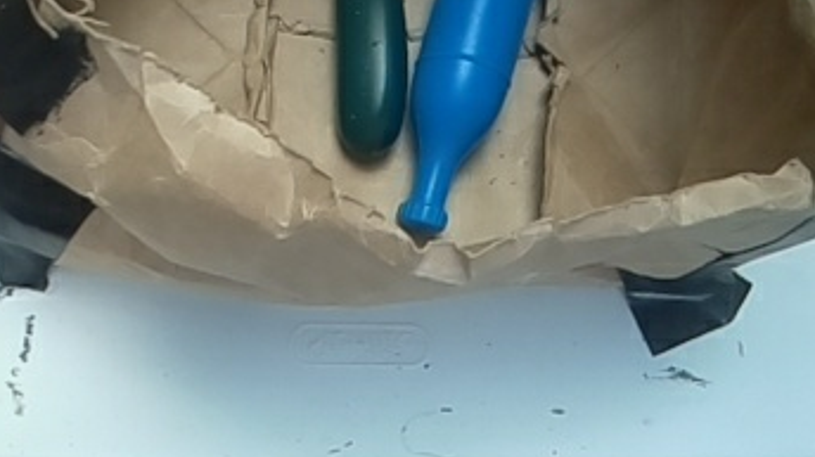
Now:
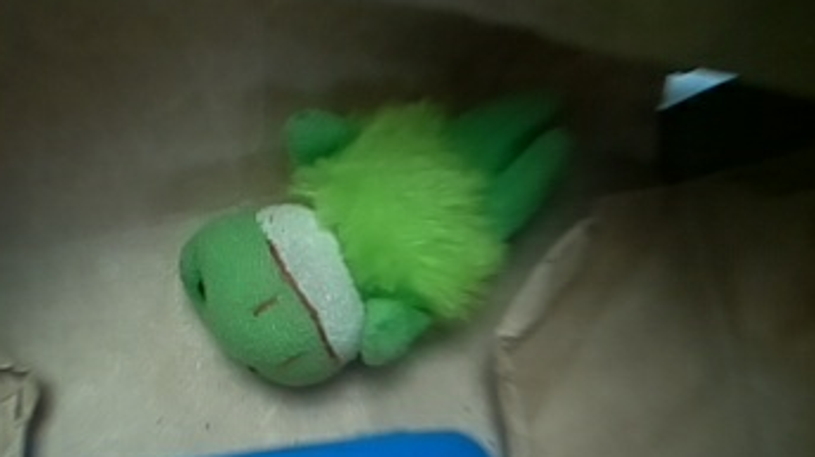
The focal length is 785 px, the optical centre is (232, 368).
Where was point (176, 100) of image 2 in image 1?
out of view
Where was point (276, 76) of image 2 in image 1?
out of view
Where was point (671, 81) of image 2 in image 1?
out of view
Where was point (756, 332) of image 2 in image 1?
out of view
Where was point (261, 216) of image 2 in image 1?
out of view
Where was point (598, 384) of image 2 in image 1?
out of view
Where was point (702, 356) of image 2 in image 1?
out of view
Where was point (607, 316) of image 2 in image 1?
out of view
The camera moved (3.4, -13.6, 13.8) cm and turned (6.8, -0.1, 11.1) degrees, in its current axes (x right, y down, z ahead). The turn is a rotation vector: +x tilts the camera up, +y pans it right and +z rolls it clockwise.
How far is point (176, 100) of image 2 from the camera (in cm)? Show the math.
In image 1: out of view, so can't triangulate
Estimated depth ≈ 15.4 cm
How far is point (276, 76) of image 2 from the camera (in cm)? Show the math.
In image 1: out of view, so can't triangulate
Estimated depth ≈ 15.0 cm
